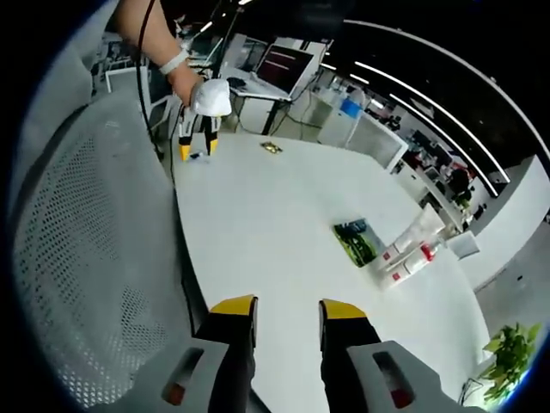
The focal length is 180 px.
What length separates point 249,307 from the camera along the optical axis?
9.0 cm

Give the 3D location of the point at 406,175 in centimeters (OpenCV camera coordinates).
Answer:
(154.1, -52.6, 193.5)

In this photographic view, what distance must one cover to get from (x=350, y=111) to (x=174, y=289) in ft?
10.512

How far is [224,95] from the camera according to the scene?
0.251 meters

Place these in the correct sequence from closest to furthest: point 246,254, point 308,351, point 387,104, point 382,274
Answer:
point 308,351 < point 246,254 < point 382,274 < point 387,104

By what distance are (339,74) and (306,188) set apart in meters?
5.819

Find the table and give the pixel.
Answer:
(275,215)

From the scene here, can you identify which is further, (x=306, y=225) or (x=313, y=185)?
(x=313, y=185)

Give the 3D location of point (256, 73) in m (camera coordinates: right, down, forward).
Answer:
(-0.162, -0.755, 0.738)

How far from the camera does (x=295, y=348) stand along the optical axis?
200 mm

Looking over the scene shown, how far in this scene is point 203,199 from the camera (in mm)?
310

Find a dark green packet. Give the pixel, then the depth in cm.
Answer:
(357,241), 40.0 cm

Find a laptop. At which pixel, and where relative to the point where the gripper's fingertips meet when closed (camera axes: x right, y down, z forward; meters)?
(284,69), offset (-0.025, -0.714, 0.494)

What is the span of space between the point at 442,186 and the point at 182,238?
13.868ft

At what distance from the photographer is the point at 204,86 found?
21.9 cm

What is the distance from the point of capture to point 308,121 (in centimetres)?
351.6

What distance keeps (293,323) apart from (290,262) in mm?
102

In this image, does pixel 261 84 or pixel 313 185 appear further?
pixel 261 84

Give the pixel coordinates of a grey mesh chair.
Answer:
(77, 241)

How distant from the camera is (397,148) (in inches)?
39.58

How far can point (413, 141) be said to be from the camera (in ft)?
13.301

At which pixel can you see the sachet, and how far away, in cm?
(197, 157), 38.1 cm
